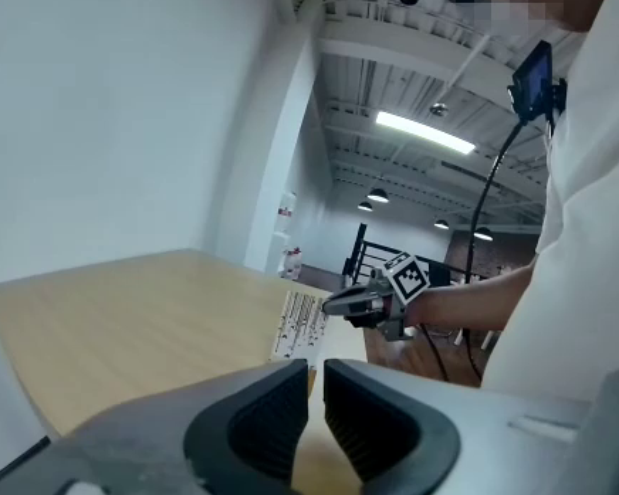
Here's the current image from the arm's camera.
Which one is less deep in the scene, the surface at <256, 71> or the surface at <457, 119>?
the surface at <256, 71>

Give the depth of the surface at <385, 94> relative to the camera.
approximately 8.3 ft

Based on this photo, what's the distance between the surface at <252, 307> and the surface at <190, 288>?
approximately 0.8 ft

So is the surface at <252, 307> further from the camera than 4.2 ft, would you say?
no

Along the viewing direction, how far away is the surface at <190, 288>?
approximately 2.3 ft

Tell me how far into the scene the surface at <347, 223> sits, measured from the camera.
approximately 15.5 ft

